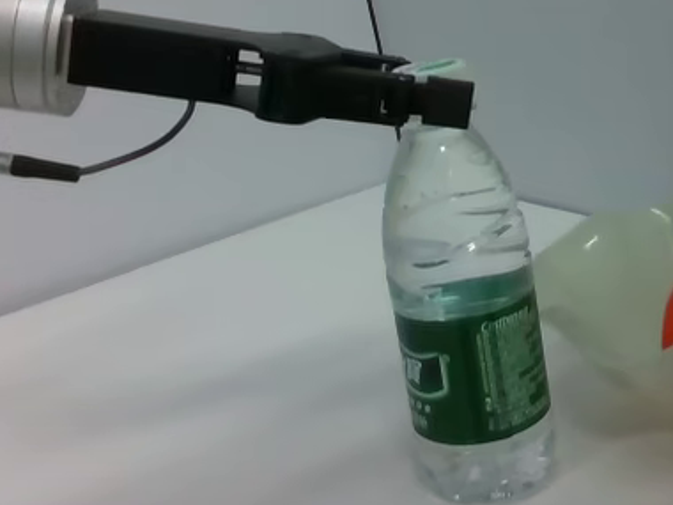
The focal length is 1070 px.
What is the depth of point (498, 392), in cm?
42.5
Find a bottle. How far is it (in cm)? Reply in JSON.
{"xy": [454, 229], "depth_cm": 41.5}
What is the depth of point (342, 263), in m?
0.787
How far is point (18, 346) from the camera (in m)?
0.743
